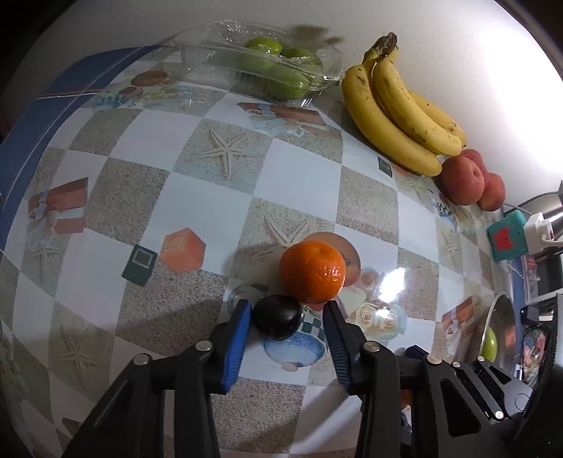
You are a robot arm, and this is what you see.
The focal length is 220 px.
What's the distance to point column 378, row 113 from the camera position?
18.5 centimetres
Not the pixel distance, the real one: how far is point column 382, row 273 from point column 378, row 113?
16.9 centimetres
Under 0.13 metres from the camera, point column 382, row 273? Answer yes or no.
No
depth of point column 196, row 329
11.9 centimetres
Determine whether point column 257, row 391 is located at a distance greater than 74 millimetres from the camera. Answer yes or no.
Yes
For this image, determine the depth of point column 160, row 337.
11.1 centimetres
